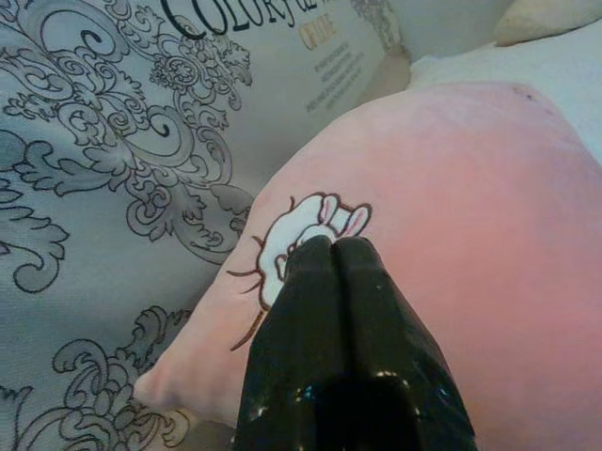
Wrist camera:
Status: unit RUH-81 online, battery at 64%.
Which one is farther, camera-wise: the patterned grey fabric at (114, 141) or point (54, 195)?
It would be the patterned grey fabric at (114, 141).
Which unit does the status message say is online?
The unit online is RUH-81.
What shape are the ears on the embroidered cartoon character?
They are long and rounded, like a rabbit's ears.
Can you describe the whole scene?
A plush pink cushion with an embroidered cartoon face fills much of the view, with the closed black jaws of a gripper in front of it. On the left is grey fabric decorated with dark swirling scrolls and some printed lettering. A plain white surface is visible at the upper right.
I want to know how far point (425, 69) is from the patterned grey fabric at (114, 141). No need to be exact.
Estimated: 957 millimetres.
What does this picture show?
A black gripper is in front of a soft pink cushion with a white cartoon face, next to grey fabric with a dark scroll pattern.
